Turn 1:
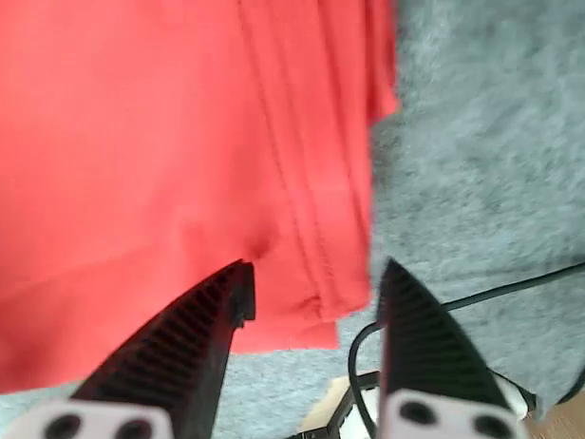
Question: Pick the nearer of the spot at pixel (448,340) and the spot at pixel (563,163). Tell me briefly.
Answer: Closer: the spot at pixel (448,340)

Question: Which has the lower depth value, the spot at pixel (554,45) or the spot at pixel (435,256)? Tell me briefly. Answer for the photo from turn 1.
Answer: The spot at pixel (554,45), it seems.

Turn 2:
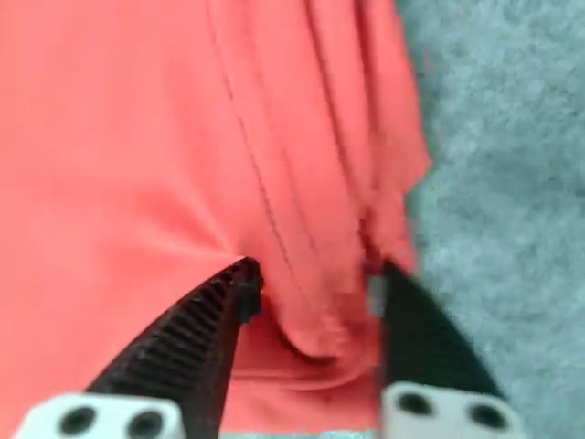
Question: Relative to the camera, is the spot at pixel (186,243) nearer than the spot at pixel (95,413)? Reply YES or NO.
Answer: NO

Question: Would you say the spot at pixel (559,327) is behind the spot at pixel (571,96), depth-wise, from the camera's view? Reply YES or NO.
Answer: YES

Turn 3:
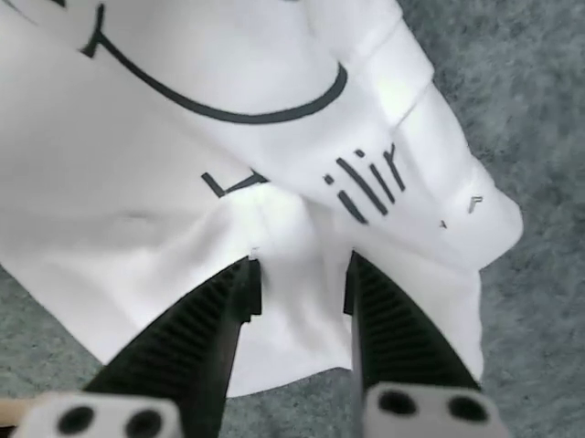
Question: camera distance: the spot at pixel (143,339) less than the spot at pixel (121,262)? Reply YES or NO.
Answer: YES

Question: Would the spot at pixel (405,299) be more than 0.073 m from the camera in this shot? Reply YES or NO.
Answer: YES

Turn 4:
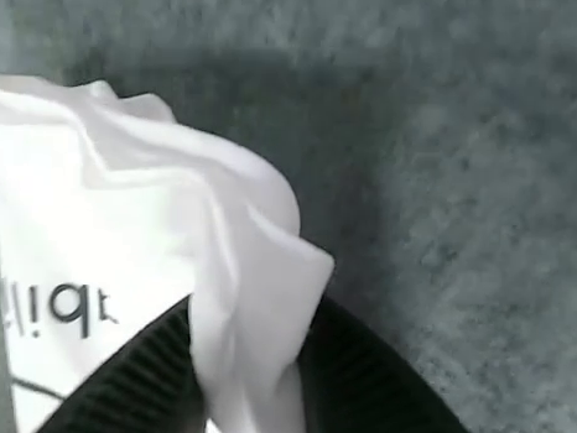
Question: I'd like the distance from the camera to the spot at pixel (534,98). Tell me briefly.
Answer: 0.149 m.

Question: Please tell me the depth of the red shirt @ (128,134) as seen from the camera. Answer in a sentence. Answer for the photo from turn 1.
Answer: It's roughly 0.131 m from the lens.

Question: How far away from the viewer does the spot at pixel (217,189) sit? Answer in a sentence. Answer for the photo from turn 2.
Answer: That's 0.125 m.

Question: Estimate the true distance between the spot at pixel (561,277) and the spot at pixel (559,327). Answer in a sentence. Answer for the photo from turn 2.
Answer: That's roughly 0.023 m.

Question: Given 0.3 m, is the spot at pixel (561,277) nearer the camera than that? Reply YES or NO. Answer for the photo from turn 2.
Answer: YES

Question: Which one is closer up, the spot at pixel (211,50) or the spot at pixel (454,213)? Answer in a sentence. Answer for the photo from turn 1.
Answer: The spot at pixel (211,50) is closer to the camera.

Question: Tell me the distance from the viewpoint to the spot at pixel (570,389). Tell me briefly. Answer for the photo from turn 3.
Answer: About 0.183 m from the camera.

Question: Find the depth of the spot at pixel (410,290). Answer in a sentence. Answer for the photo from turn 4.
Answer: The spot at pixel (410,290) sits about 0.175 m away.

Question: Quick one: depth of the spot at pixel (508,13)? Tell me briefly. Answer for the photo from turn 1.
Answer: Maybe 0.120 m.

